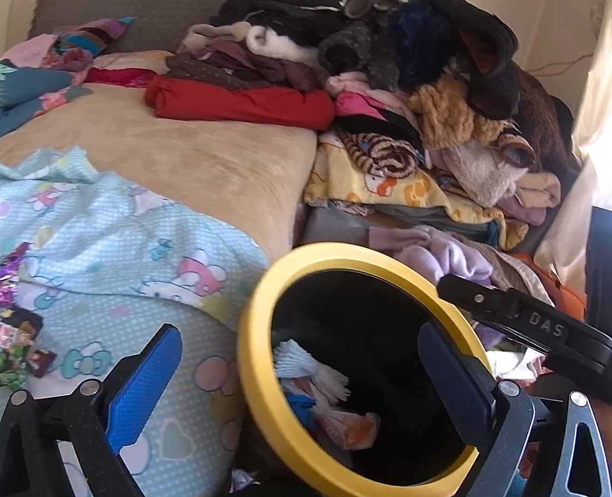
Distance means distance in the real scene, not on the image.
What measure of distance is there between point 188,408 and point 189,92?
27.59 inches

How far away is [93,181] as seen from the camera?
317 mm

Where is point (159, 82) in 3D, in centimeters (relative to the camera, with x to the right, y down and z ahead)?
(-39.9, -45.8, 63.0)

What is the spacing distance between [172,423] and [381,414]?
28.8cm

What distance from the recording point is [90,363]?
0.557 feet

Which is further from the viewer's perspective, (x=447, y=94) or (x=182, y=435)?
(x=447, y=94)

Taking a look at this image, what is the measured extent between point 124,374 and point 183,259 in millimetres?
209

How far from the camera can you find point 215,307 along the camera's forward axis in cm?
24.8

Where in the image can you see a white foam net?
(320,371)

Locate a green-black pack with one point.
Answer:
(9, 349)

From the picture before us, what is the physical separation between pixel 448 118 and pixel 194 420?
0.820 m

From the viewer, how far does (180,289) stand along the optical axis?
236 millimetres

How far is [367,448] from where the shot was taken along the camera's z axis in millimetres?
310

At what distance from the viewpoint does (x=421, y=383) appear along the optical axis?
1.046 feet

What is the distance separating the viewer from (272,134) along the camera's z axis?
2.176 ft

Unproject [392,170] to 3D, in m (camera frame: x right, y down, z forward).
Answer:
(0.243, -0.217, 0.768)

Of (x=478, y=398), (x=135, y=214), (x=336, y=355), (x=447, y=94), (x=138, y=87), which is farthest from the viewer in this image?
(x=138, y=87)

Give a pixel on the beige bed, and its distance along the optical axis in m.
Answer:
(202, 151), 0.511 m

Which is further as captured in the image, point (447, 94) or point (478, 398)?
point (447, 94)

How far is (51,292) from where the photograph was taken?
202mm
